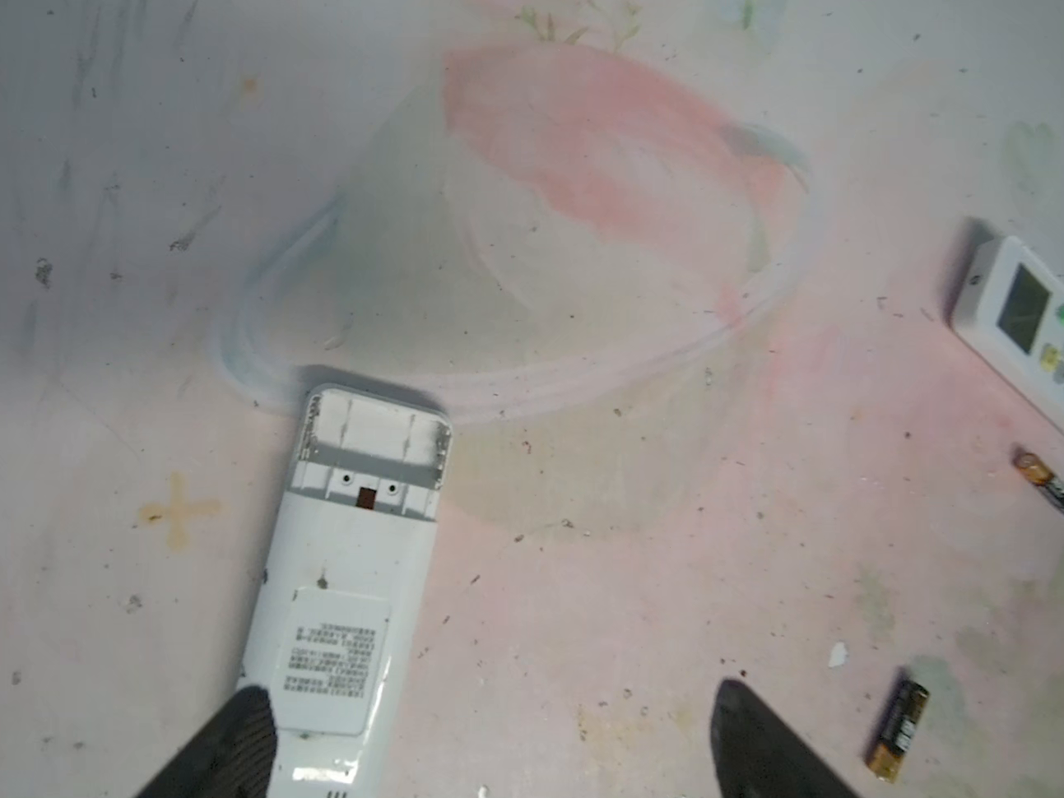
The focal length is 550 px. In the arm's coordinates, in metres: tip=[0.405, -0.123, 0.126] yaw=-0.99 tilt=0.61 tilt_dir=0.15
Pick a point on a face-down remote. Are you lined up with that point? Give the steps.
Face-down remote: at (350, 575)
Going straight down, the gripper lands at: (396, 571)
Gap right in the image ≈ -0.015 m
Gap up in the image ≈ 0.000 m
Image right, in the arm's axes = (cos(yaw), sin(yaw)) = (cos(-0.99), sin(-0.99)) = (0.549, -0.836)
Image up, in the arm's axes = (-sin(yaw), cos(yaw)) = (0.836, 0.549)
Move = gap right × image right + gap up × image up = -0.015 × (0.549, -0.836) + 0.000 × (0.836, 0.549) = (-0.008, 0.013) m
Target = tip + move = (0.405, -0.123) + (-0.008, 0.013) = (0.397, -0.110) m
Distance to move = √((-0.008)² + 0.013²) = 0.015 m
Lined up (within 0.02 m)? 0.015 < 0.02, so yes
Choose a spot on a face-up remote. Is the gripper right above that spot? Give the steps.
Face-up remote: at (1052, 349)
Going straight down, the gripper lands at: (396, 571)
Gap right in the image ≈ 0.335 m
Gap up in the image ≈ 0.085 m
Image right, in the arm's axes = (cos(yaw), sin(yaw)) = (cos(-0.99), sin(-0.99)) = (0.549, -0.836)
Image up, in the arm's axes = (-sin(yaw), cos(yaw)) = (0.836, 0.549)
Move = gap right × image right + gap up × image up = 0.335 × (0.549, -0.836) + 0.085 × (0.836, 0.549) = (0.255, -0.233) m
Target = tip + move = (0.405, -0.123) + (0.255, -0.233) = (0.660, -0.356) m
Distance to move = √(0.255² + (-0.233)²) = 0.345 m
Lined up (within 0.02 m)? 0.345 ≥ 0.02, so no
